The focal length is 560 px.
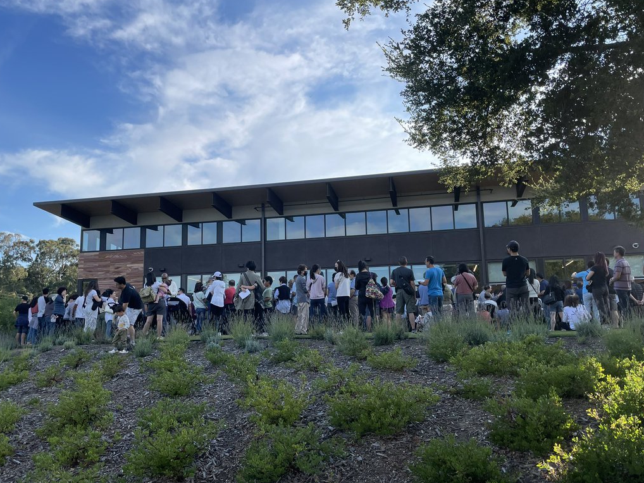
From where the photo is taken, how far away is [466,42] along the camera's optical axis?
9.07 meters

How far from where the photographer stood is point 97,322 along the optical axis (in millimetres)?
12844

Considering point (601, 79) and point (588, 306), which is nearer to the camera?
point (601, 79)

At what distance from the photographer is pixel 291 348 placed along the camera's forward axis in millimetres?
8408

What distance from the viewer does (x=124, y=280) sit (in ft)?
35.2

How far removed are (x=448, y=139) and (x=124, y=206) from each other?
22.1 m

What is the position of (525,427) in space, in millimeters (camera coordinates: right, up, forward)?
(1709, -1568, 4793)

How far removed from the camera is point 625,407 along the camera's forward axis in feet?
15.4

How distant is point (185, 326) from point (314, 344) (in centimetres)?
309

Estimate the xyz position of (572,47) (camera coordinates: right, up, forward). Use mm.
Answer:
(3655, 2830, 8450)

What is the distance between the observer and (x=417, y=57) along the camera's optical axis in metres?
9.43

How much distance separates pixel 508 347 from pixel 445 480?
10.6 ft

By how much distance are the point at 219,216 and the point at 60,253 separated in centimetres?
3831

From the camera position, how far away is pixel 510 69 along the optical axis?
8.46 metres

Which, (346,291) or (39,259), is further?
(39,259)

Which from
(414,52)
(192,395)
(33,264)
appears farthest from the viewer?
(33,264)

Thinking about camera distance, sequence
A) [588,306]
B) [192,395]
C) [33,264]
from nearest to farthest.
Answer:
1. [192,395]
2. [588,306]
3. [33,264]

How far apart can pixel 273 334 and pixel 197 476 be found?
4.92 meters

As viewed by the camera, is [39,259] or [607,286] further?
[39,259]

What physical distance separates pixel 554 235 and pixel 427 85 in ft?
55.9

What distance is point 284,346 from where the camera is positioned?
8404 mm

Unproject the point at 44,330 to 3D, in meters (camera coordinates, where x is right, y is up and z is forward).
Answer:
(-7.34, -2.35, 14.60)

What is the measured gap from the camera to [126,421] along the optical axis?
257 inches
